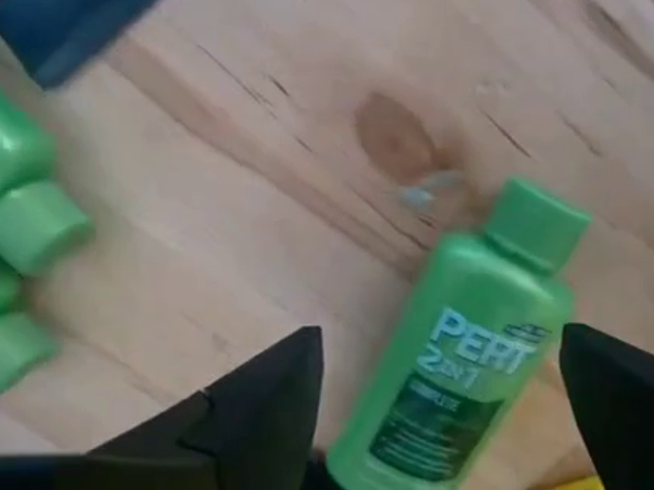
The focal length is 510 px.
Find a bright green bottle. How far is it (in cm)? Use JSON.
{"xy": [488, 315], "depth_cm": 12.1}
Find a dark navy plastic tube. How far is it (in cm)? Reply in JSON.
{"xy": [57, 13], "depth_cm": 12.5}
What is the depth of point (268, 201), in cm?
14.3
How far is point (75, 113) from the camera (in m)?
0.139
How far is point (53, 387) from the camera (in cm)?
16.6
